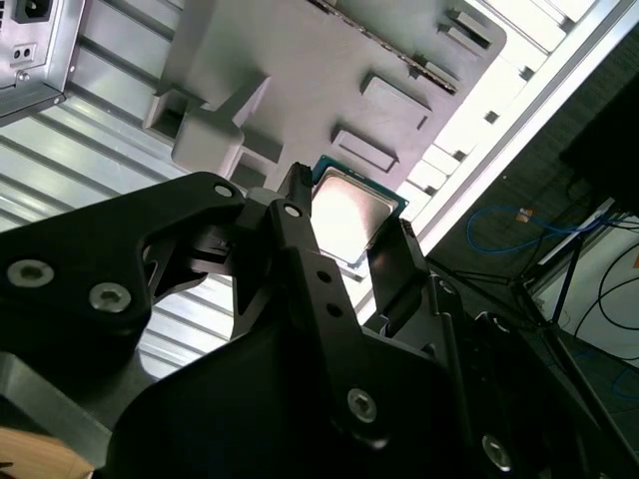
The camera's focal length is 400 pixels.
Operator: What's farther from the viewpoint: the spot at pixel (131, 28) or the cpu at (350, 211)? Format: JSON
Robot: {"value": "spot at pixel (131, 28)"}
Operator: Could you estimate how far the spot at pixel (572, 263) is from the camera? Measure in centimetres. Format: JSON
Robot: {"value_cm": 116.7}
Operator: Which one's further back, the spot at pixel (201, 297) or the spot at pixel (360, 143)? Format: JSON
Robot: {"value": "spot at pixel (201, 297)"}
